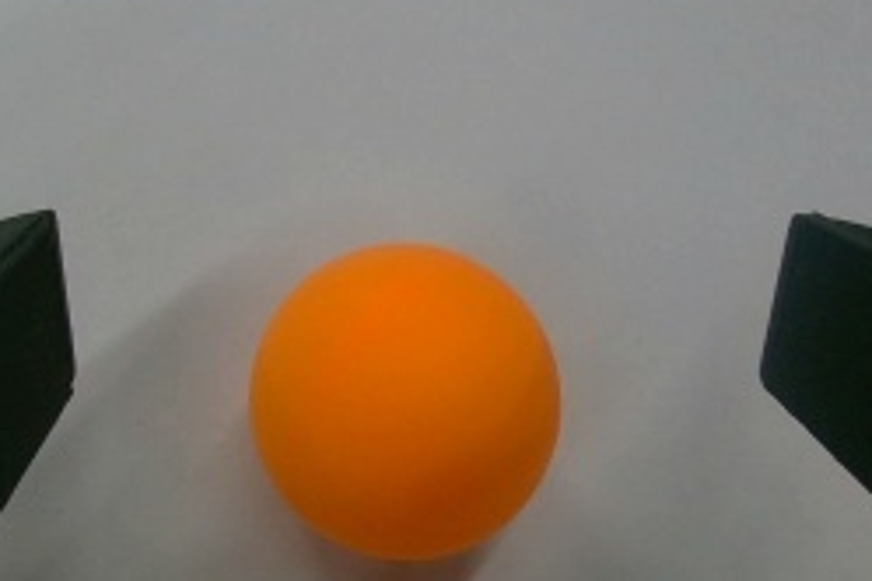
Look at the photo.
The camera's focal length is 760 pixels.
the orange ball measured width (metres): 0.038
